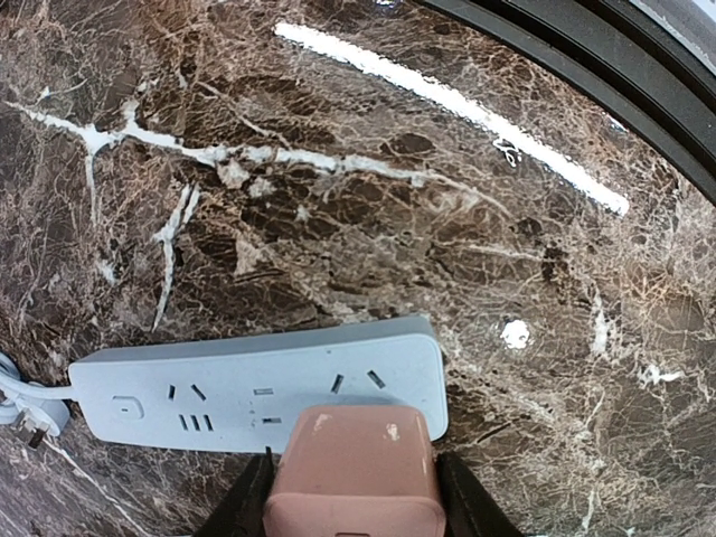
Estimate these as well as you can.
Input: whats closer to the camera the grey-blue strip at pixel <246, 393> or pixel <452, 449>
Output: The grey-blue strip at pixel <246, 393> is closest.
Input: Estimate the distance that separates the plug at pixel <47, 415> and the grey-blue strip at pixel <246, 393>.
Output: Roughly 15.0 centimeters.
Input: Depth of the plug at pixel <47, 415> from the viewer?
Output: Depth: 16.8 centimeters.
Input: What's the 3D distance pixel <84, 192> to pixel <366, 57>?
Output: Roughly 15.0 centimeters.
